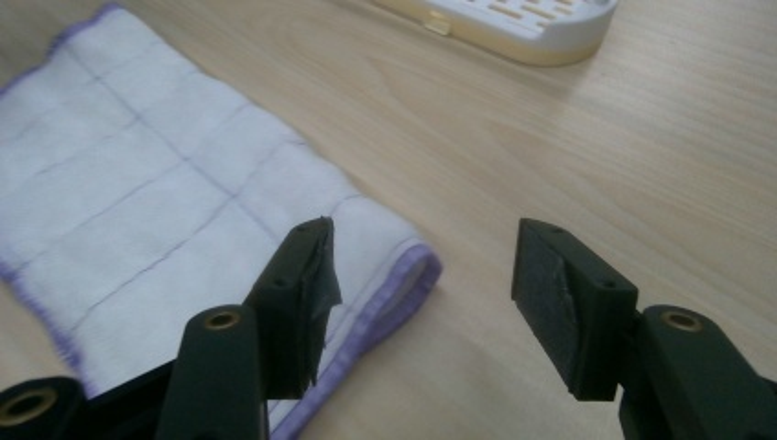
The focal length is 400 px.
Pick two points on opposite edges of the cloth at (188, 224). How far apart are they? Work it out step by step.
True size ≈ 13.1 cm
Endpoints: (74, 367), (275, 117)
Size in pixels = √((275 − 74)² + (367 − 117)²) = 321 px
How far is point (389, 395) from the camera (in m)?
0.138
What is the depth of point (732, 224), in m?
0.158
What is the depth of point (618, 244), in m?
0.158
